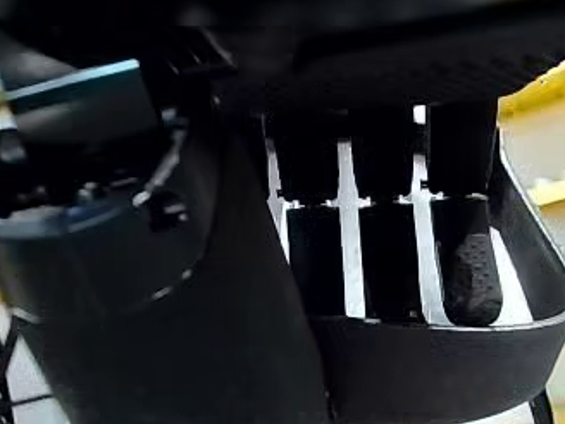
### How far apart are the point at [245, 137] and the point at [204, 328] in real space, point to point? Report lengths in metres. Tell me briefly.
Approximately 0.033 metres.

### I'd like the distance from the camera to the point at [211, 85]. Report lengths in metres. Tell me briefly.
Roughly 0.065 metres from the viewpoint.

### The point at [421, 342] is less than 0.19 metres from camera, true? Yes or no?
Yes

### I'd like the distance from the camera to the point at [331, 373]. Report lengths in metres. Tell me briefly.
Somewhere near 0.095 metres.

### how far the point at [240, 423] from the point at [331, 373]
Report lengths in metres. Tell me briefly.
Best guess: 0.026 metres.

